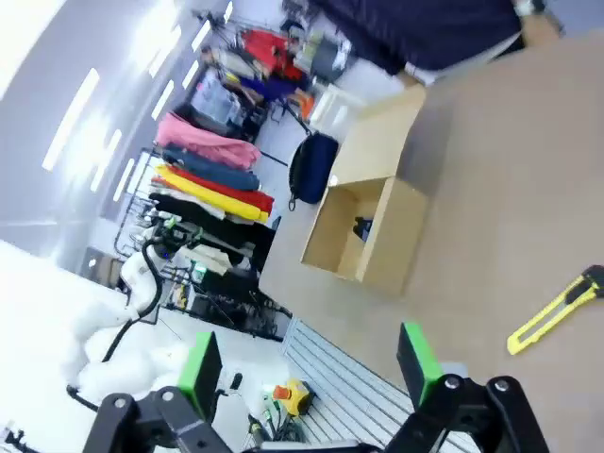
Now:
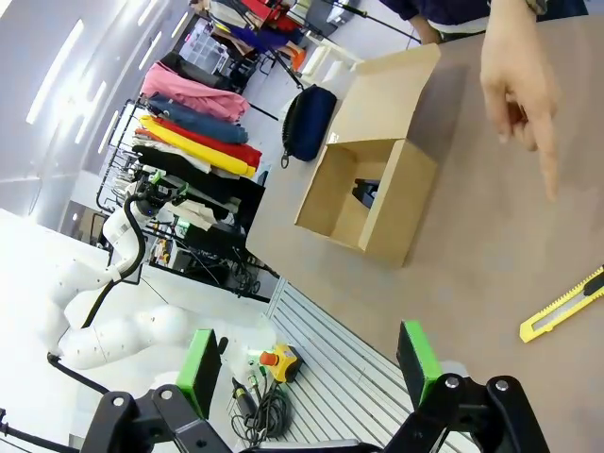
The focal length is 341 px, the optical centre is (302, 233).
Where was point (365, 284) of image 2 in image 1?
[367, 314]
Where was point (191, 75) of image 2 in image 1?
[203, 124]
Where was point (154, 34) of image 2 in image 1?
[165, 84]
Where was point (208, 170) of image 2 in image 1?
[222, 216]
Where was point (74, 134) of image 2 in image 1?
[90, 181]
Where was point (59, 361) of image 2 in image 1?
[78, 393]
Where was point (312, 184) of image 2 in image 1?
[316, 223]
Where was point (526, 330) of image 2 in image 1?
[513, 343]
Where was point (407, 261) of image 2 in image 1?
[404, 290]
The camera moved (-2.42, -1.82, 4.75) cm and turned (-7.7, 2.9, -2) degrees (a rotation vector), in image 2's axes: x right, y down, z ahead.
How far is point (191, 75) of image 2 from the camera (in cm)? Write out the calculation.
Match in image 1: (203, 124)
Lens distortion: too large to triangulate
Estimated depth ~ 199.1 cm
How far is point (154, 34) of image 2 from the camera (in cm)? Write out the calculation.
Match in image 1: (165, 84)
Lens distortion: too large to triangulate
Estimated depth ~ 538.6 cm
